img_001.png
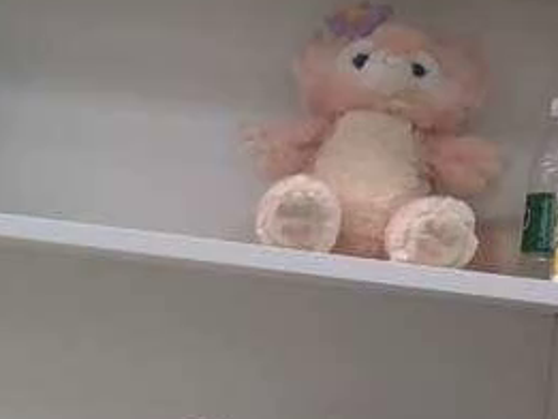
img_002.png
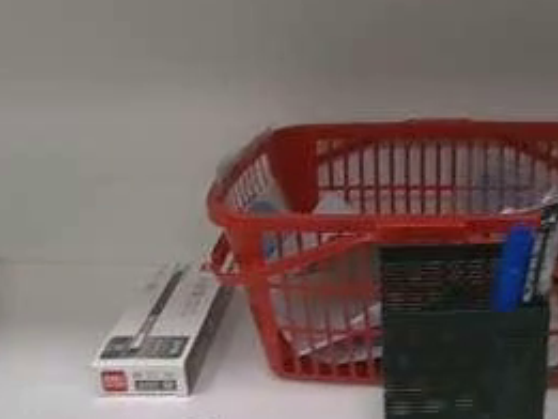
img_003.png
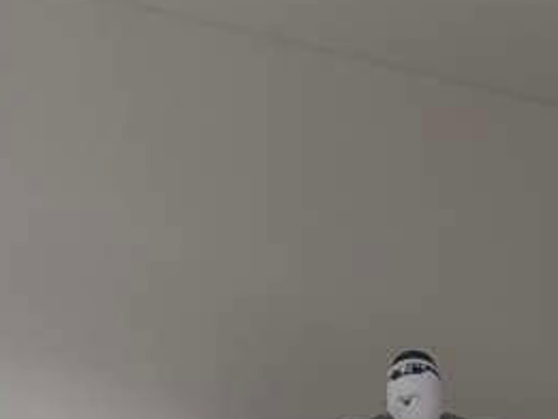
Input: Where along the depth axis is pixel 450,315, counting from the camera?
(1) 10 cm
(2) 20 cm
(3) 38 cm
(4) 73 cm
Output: 3
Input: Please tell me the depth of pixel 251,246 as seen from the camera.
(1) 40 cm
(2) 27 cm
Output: 1
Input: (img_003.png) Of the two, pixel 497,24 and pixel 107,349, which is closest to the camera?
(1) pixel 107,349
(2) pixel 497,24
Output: 2
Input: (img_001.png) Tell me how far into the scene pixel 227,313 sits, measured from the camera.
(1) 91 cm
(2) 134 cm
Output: 1
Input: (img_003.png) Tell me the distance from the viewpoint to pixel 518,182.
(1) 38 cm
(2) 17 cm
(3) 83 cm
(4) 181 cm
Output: 1
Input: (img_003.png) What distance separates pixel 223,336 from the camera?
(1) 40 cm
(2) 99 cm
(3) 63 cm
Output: 1
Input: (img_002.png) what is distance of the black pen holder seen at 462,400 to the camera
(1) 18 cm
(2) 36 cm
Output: 2
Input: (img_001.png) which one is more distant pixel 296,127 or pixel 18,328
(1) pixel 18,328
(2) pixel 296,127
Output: 1
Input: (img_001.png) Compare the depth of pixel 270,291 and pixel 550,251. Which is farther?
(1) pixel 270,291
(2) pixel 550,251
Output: 1
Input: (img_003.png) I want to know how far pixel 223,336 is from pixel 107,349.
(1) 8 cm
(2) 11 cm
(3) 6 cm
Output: 3
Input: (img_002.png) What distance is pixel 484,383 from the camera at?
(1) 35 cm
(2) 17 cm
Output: 1
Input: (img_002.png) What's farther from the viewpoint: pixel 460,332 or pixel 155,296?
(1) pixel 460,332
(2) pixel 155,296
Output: 2
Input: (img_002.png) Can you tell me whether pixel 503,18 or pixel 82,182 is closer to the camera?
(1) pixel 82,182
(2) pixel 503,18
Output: 2
